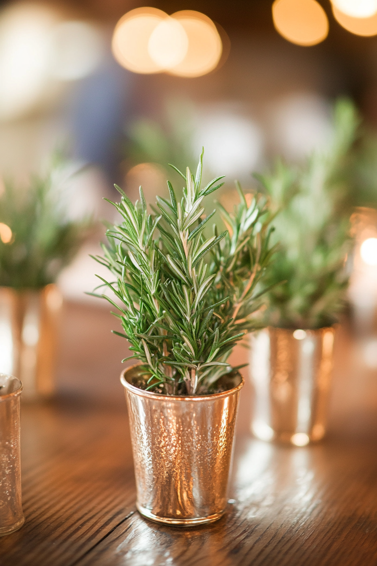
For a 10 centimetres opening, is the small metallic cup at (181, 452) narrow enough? yes
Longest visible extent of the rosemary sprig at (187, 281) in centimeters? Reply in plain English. The estimate for the length of the rosemary sprig at (187, 281) is 13.4 centimetres.
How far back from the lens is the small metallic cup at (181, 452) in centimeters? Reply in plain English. The range from the camera to the small metallic cup at (181, 452) is 44.3 centimetres.
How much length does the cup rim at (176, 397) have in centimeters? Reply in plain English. The object referred to as the cup rim at (176, 397) is roughly 6.4 centimetres long.
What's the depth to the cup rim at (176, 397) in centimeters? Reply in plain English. The distance from the camera to the cup rim at (176, 397) is 43.6 centimetres.
